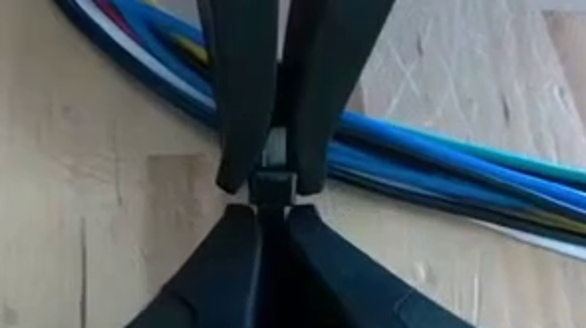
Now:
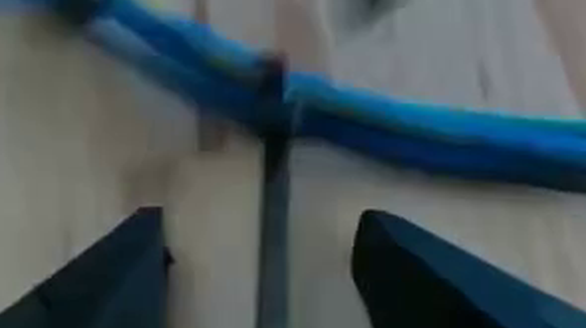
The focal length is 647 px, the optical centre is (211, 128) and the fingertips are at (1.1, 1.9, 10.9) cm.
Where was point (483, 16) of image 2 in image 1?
[503, 47]
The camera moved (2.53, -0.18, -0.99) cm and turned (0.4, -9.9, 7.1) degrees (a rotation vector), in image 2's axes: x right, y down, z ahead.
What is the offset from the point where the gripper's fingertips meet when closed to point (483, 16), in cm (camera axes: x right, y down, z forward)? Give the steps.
In image 1: (503, 47)
Lens distortion: small
Corrected for the turn = (503, 47) rotated by (-0.4, 9.9, -7.1) degrees = (636, -3)
Disparity in x = 636 - 483 = 153 px
Pixels from centre = 636 - 211 = 425 px
Depth = (focal length * move right - pixels from centre * move ahead) / disparity = (647 * 2.53 - 425 * (-0.99)) / 153 = (1636.91 - (-420.75)) / 153 = 2057.66 / 153 = 13.4 cm
Right of the camera = (x - centre x) * depth / focal length = (483 - 211) * 13.4 / 647 = 5.6 cm
Down from the camera = (y - centre y) * depth / focal length = (16 - 128) * 13.4 / 647 = -2.3 cm
From the fingertips = (right, down, depth) - fingertips = (5.6, -2.3, 13.4) - (1.1, 1.9, 10.9) = (4.5, -4.2, 2.5) cm
If I closed now, would that point be between the fingertips? no
